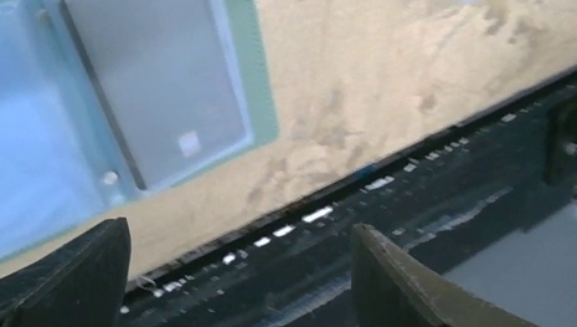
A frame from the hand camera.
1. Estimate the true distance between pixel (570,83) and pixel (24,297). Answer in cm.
40.5 cm
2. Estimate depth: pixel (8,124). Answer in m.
0.190 m
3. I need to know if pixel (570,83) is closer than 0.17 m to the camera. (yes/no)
no
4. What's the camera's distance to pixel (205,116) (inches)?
9.2 in
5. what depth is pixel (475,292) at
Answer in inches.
17.7 in
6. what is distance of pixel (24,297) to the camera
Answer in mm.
88 mm
